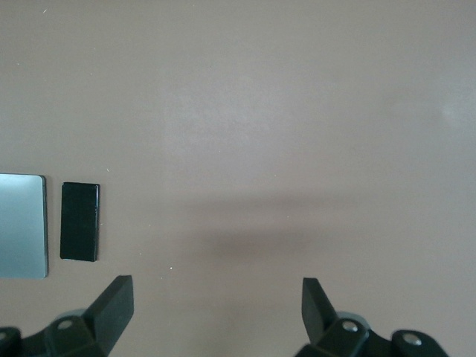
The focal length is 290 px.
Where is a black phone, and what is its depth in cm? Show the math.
Location: (79, 197)
Endpoints: (78, 259), (81, 183)
Size in the image = √((81 − 78)² + (259 − 183)²) = 76 px
Physical size ≈ 15.6 cm
Depth = focal length × physical size ÷ size in the image = 290 × 15.6 ÷ 76 = 59.5 cm
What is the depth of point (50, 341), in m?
0.099
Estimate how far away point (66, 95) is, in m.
0.553
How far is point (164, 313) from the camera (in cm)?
59.4
